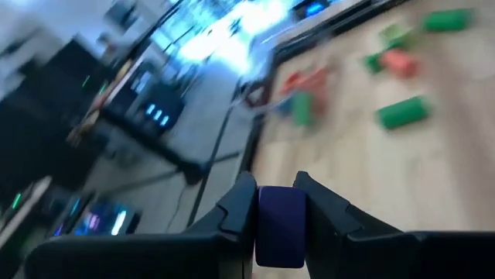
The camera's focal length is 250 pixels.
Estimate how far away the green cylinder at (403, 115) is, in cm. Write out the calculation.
Physical size ~ 3.0 cm
Edge pixels: (399, 102), (406, 123)
Size in pixels = sqrt((406 - 399)**2 + (123 - 102)**2) = 22 px
Depth = focal length * physical size / size in pixels = 250 * 3.0 / 22 = 34.1 cm
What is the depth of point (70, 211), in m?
2.583
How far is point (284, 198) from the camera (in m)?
0.082
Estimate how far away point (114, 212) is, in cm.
270.7
